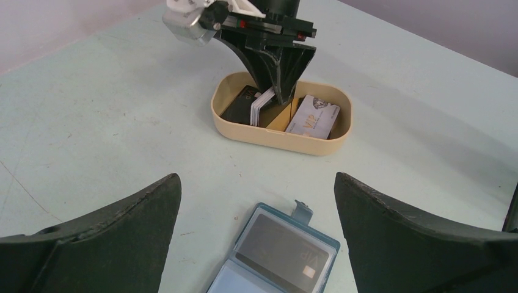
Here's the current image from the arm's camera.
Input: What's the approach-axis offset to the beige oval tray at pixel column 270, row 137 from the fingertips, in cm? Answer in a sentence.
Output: The fingertips would draw level with the beige oval tray at pixel column 270, row 137 after a forward move of 14.3 cm.
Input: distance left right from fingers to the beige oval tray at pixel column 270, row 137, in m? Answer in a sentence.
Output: To line the gripper up with the beige oval tray at pixel column 270, row 137, it needs to move 0.015 m to the right.
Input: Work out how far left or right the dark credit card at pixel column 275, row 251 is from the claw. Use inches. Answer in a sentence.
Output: The arm's lateral step to align the jaws with the dark credit card at pixel column 275, row 251 is 0.7 in to the right.
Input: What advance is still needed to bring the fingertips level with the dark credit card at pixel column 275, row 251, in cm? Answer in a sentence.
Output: Counting only the direction the gripper points, the dark credit card at pixel column 275, row 251 is ahead of the jaw tips by 0.9 cm.
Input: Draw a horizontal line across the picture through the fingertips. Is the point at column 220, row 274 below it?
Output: Yes.
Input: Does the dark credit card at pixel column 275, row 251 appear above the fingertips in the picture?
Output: No.
